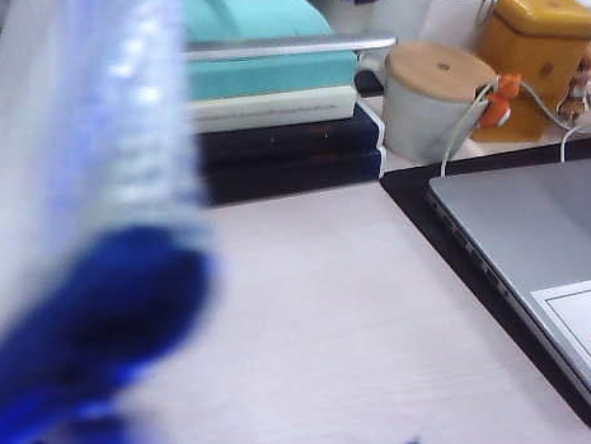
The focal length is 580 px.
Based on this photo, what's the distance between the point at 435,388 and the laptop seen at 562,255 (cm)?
16.2 cm

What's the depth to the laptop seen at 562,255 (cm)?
44.7 cm

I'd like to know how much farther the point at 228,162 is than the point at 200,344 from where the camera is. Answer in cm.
9.8 cm

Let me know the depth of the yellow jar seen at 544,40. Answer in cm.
53.9 cm

